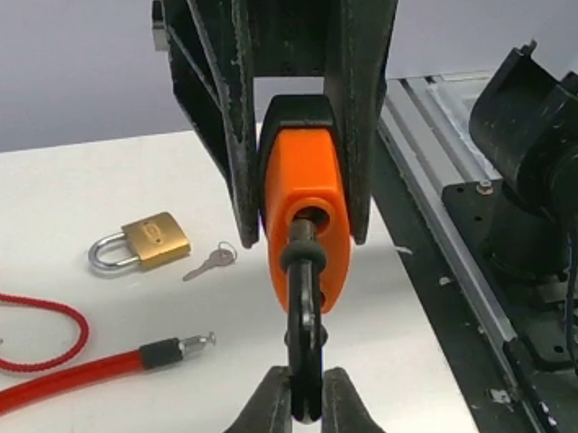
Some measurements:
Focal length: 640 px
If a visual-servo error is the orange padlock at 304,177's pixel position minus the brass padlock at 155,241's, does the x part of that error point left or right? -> right
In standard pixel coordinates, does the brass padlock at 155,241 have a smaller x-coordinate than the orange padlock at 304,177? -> yes
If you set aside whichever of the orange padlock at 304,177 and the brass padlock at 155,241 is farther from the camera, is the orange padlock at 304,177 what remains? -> yes
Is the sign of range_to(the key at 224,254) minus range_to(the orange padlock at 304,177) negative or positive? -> positive
